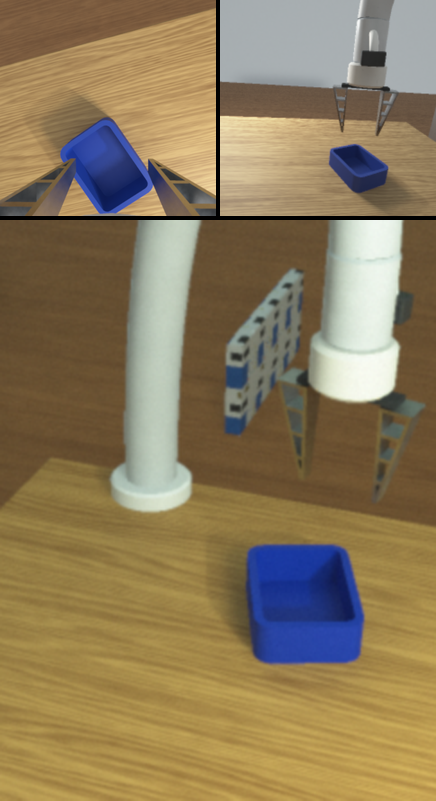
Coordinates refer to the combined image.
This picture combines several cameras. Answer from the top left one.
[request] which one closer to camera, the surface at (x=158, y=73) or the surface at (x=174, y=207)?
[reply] surface at (x=174, y=207)
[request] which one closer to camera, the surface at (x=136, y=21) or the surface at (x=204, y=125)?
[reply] surface at (x=204, y=125)
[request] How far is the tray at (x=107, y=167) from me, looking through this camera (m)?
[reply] 0.267
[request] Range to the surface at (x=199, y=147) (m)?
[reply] 0.262
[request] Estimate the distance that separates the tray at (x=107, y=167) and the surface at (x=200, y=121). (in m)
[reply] 0.178
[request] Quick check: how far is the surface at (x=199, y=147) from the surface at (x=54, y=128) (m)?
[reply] 0.256
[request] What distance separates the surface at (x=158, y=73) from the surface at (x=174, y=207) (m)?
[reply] 0.216
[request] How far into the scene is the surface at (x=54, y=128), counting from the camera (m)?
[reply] 0.270
